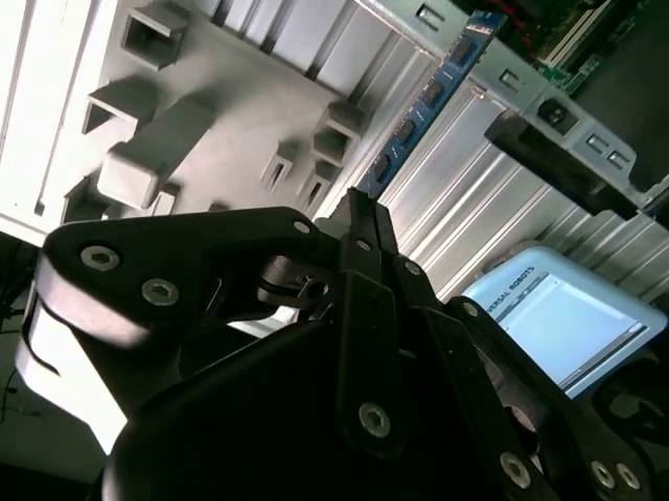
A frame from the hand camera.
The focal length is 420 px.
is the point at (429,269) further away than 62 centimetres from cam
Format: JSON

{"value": false}

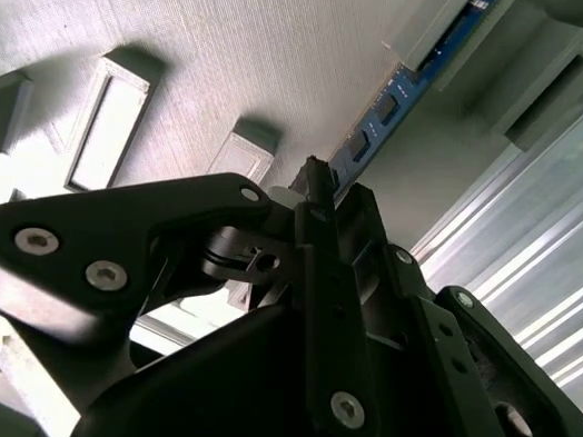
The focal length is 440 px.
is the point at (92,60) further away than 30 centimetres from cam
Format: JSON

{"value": false}

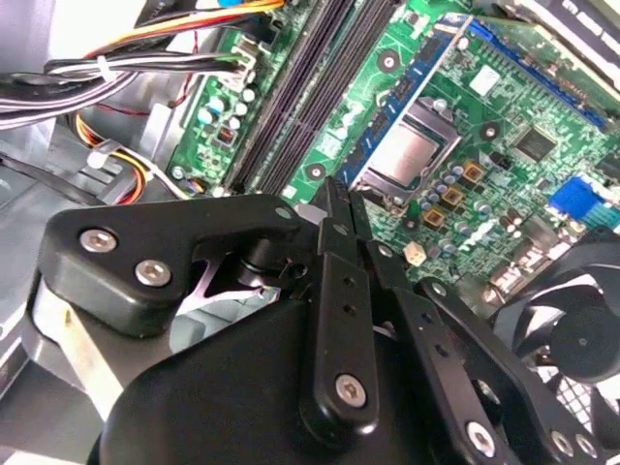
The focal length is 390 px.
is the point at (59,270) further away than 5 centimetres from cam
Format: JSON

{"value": true}

